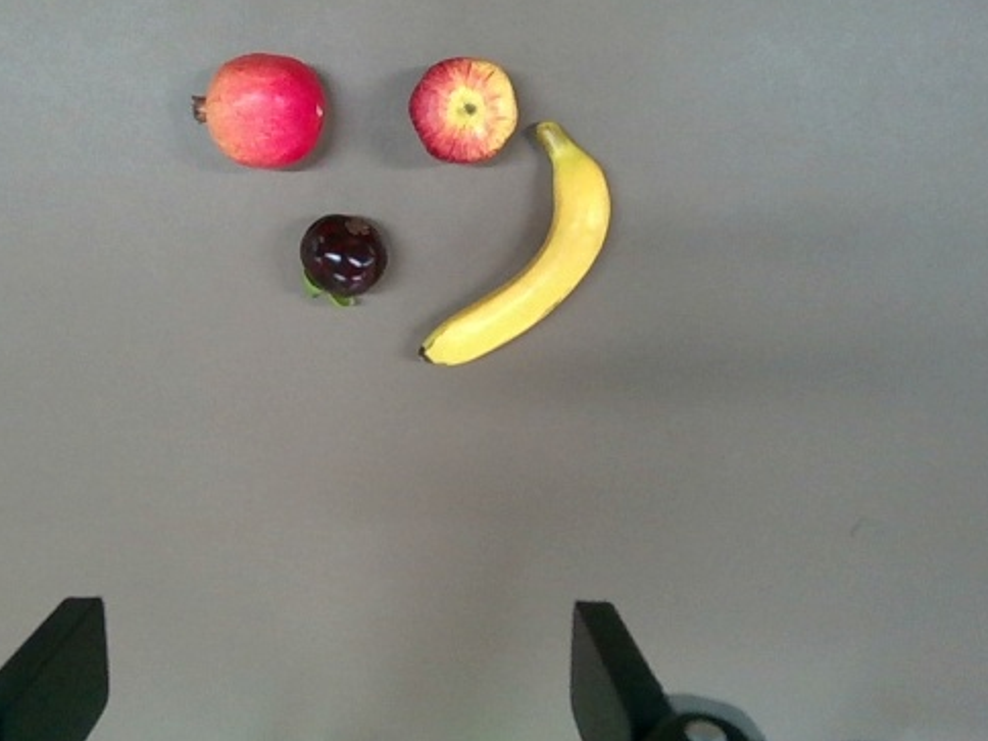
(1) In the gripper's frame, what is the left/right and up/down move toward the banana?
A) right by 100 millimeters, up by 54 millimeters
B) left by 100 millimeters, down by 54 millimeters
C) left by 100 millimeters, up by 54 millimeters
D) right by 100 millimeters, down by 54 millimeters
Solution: A)
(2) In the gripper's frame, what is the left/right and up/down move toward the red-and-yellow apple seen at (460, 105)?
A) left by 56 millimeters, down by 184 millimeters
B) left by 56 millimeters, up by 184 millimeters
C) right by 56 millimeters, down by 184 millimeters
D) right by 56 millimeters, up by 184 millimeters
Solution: D)
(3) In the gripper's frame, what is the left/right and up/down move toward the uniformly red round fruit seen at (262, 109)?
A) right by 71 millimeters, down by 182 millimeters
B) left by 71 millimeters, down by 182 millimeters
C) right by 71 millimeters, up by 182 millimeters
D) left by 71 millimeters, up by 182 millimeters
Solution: D)
